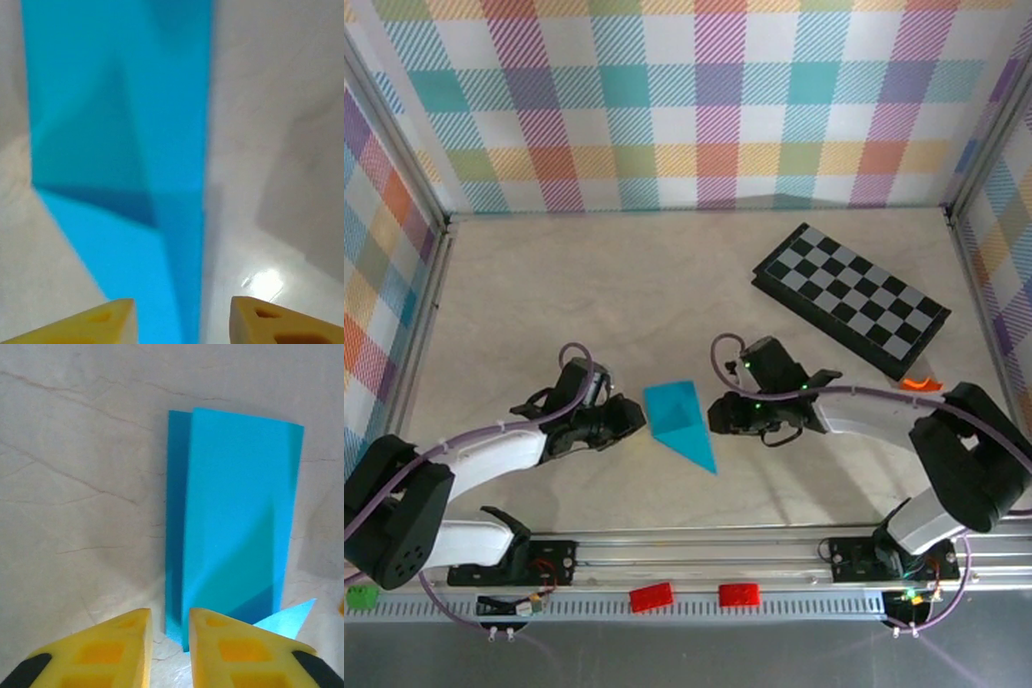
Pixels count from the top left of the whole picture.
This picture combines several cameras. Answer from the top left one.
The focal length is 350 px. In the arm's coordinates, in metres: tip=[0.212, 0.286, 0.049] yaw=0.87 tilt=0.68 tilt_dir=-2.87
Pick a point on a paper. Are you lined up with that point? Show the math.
Paper: pixel (119, 107)
Spot straight below the gripper: (240, 276)
Offset right in the image ≈ -0.054 m
Offset up in the image ≈ 0.063 m
Image right, in the arm's axes = (cos(yaw), sin(yaw)) = (cos(0.87), sin(0.87)) = (0.645, 0.764)
Image up, in the arm's axes = (-sin(yaw), cos(yaw)) = (-0.764, 0.645)
Move = offset right · image right + offset up · image up = -0.054 · (0.645, 0.764) + 0.063 · (-0.764, 0.645) = (-0.083, -0.001) m
Target = tip + move = (0.212, 0.286) + (-0.083, -0.001) = (0.129, 0.285) m
Distance to move = √((-0.083)² + (-0.001)²) = 0.083 m
Lined up (within 0.02 m)? 0.083 ≥ 0.02, so no
